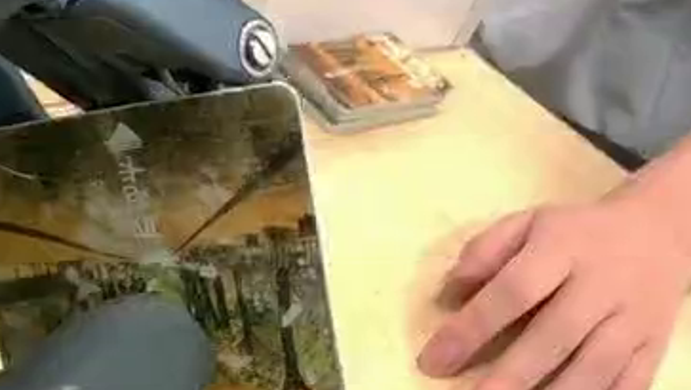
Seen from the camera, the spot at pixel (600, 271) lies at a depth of 30.1 cm.
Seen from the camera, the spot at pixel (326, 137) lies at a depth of 38.5 cm.
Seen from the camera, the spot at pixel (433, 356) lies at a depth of 29.3 cm.
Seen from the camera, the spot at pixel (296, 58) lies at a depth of 38.8 cm.
